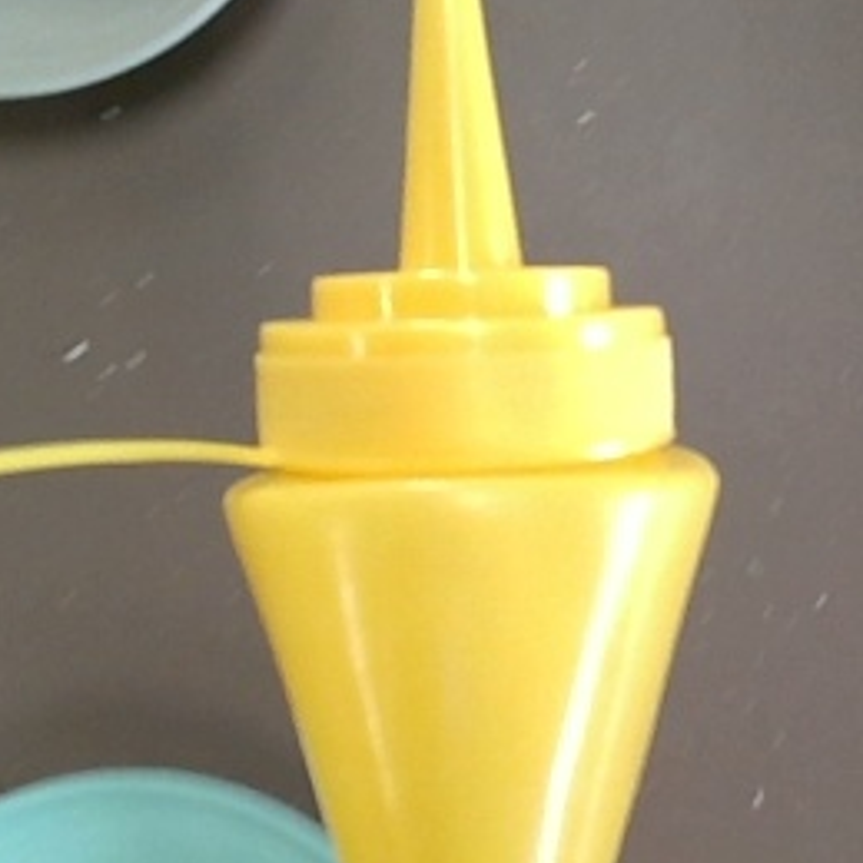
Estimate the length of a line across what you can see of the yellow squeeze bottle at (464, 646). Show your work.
Real size ~ 3.6 cm
Edges: (254, 593), (660, 695)
Size in pixels = sqrt((660 - 254)**2 + (695 - 593)**2) = 419 px
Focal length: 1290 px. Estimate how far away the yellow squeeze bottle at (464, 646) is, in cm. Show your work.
Distance from the camera = focal length * real size / size in pixels = 1290 * 3.6 / 419 = 11.1 cm
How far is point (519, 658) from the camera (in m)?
0.105
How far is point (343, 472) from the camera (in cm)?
10.7
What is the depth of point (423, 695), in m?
0.104
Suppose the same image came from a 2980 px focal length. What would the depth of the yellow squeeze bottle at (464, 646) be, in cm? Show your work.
Distance from the camera = focal length * real size / size in pixels = 2980 * 3.6 / 419 = 25.6 cm
